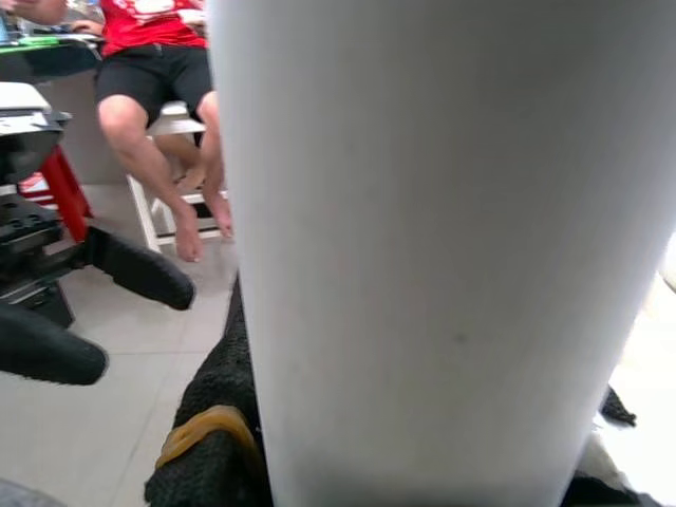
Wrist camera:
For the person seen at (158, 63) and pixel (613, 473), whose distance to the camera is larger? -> person seen at (158, 63)
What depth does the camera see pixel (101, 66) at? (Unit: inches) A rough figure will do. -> 42
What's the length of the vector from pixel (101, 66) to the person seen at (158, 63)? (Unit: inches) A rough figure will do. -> 5
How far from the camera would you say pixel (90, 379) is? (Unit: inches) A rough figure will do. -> 7
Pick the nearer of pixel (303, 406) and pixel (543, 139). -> pixel (543, 139)
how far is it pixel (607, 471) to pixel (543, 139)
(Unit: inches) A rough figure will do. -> 2
